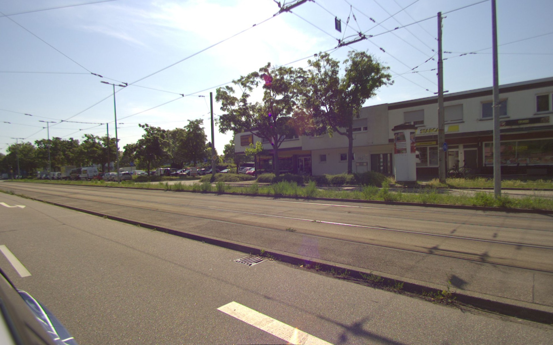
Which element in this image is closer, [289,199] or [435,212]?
[435,212]

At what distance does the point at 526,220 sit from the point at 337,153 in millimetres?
26233

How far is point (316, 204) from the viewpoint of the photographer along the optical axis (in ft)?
37.5

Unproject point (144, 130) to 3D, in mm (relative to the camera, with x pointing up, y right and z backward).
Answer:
(6643, -21476, -48222)

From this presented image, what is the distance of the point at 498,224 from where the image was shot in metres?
6.68

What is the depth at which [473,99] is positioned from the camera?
2290 centimetres

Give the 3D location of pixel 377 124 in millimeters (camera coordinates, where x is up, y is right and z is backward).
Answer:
(4412, 10209, -27961)

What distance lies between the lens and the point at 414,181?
19.8 meters

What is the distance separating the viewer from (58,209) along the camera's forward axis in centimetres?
1327

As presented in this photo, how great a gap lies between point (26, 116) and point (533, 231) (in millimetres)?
28000

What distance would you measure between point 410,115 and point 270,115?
41.9 feet

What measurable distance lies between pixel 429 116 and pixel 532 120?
6.72 metres

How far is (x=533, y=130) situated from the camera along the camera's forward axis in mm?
21344

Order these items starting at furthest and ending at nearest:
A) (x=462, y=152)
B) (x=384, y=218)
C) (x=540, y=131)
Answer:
(x=462, y=152) → (x=540, y=131) → (x=384, y=218)

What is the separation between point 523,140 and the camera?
22.5 m

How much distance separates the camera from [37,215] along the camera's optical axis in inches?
443

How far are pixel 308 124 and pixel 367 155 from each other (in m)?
7.24

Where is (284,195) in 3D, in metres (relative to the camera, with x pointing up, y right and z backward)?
(-1.12, 0.57, -13.54)

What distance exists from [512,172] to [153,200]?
26.8 m

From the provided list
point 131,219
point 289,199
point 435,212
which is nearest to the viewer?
point 435,212

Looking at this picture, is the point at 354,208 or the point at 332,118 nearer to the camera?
the point at 354,208

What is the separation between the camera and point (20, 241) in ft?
21.6

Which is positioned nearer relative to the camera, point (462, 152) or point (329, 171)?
point (462, 152)
